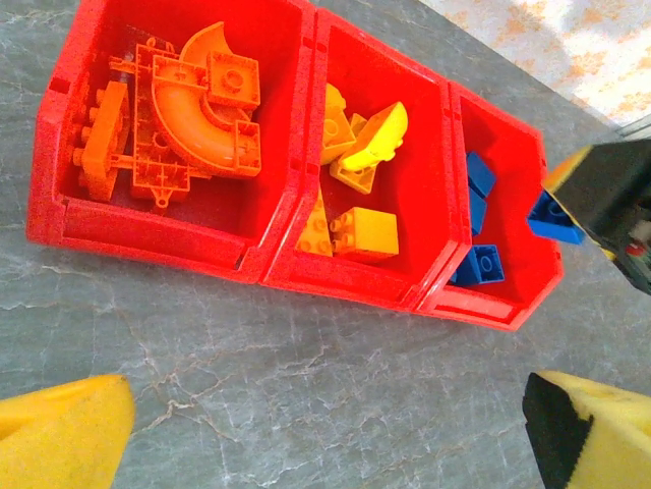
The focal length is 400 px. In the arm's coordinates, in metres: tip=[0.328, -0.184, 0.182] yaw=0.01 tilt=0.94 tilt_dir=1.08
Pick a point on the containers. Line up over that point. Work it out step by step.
Containers: pixel (164, 237)
Where the gripper would land: (169, 388)
Error right in the image ≈ -0.019 m
Error up in the image ≈ 0.076 m
Image right, in the arm's axes = (cos(yaw), sin(yaw)) = (cos(0.01), sin(0.01)) = (1.000, 0.010)
Image up, in the arm's axes = (-sin(yaw), cos(yaw)) = (-0.010, 1.000)
Move = error right × image right + error up × image up = -0.019 × (1.000, 0.010) + 0.076 × (-0.010, 1.000) = (-0.020, 0.076) m
New position = tip + move = (0.328, -0.184) + (-0.020, 0.076) = (0.308, -0.108) m
Distance to move = √((-0.020)² + 0.076²) = 0.079 m
Lined up before the move (within 0.02 m)? 0.079 ≥ 0.02, so no
